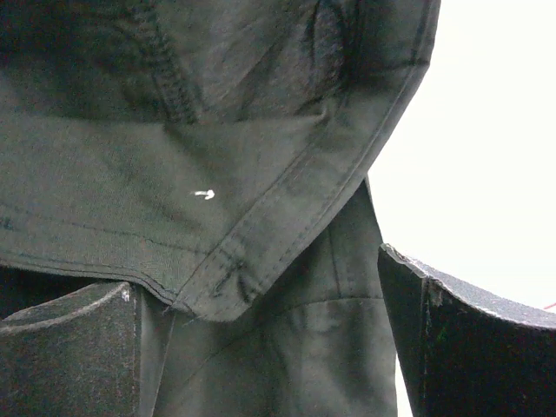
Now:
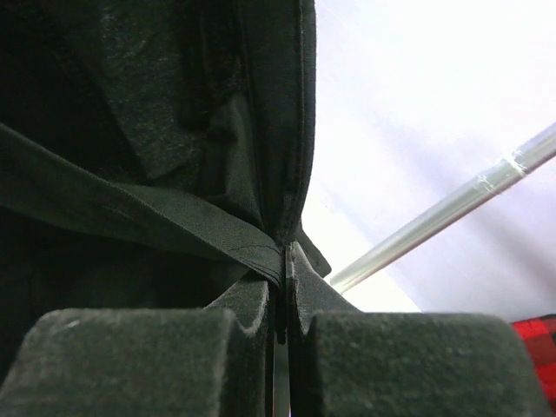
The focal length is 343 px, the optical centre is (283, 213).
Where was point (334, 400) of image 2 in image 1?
on the gripper
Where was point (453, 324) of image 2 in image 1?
on the gripper
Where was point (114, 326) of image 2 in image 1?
on the gripper
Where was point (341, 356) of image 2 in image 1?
on the gripper
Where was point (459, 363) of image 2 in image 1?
on the gripper
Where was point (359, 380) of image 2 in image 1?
on the gripper
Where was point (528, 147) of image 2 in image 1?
out of view
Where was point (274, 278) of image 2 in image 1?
on the gripper
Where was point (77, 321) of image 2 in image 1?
on the gripper
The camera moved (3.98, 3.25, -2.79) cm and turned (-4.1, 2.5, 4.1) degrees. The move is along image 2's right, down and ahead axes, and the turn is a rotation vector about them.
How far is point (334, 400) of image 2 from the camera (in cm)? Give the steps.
Same point in image 1: it moves with the camera, so can't triangulate
Estimated depth ≈ 3.0 cm
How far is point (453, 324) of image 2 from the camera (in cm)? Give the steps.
Same point in image 1: it moves with the camera, so can't triangulate
Estimated depth ≈ 3.4 cm
